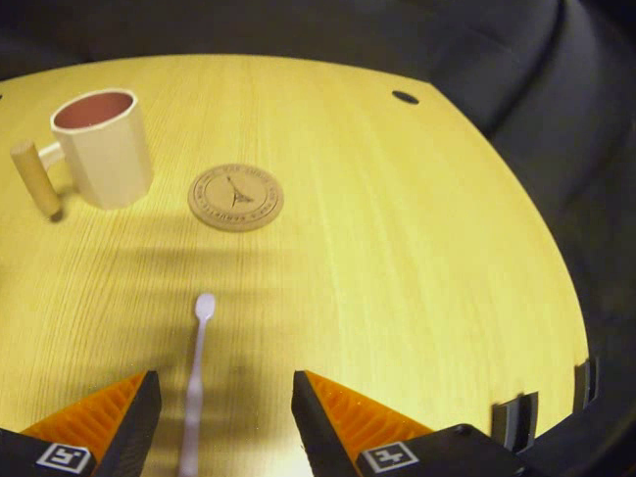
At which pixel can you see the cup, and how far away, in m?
(103, 146), 0.187 m

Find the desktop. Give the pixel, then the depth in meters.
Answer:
(370, 272), 0.276 meters

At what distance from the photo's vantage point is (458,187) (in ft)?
1.30

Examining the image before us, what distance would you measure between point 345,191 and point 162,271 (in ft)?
0.68

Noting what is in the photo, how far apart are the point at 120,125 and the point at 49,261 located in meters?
0.14

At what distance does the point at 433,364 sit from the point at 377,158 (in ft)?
0.92

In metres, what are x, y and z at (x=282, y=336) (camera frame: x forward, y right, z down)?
(0.214, -0.022, 0.079)

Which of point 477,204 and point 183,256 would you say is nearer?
point 183,256

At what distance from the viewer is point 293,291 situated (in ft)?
0.79

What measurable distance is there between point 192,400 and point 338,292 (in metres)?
0.14

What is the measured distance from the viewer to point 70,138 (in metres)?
0.17

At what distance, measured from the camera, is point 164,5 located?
37.5 cm

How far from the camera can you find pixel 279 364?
0.654ft

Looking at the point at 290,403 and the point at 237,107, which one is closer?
the point at 290,403

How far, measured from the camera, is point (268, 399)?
7.19 inches

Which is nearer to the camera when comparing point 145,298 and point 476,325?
point 145,298

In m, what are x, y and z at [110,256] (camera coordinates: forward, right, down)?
(0.211, -0.164, 0.016)

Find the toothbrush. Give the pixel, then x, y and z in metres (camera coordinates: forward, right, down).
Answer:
(191, 400), at (0.166, -0.073, 0.119)

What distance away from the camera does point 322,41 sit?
1.775 feet

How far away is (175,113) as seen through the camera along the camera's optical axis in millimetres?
358
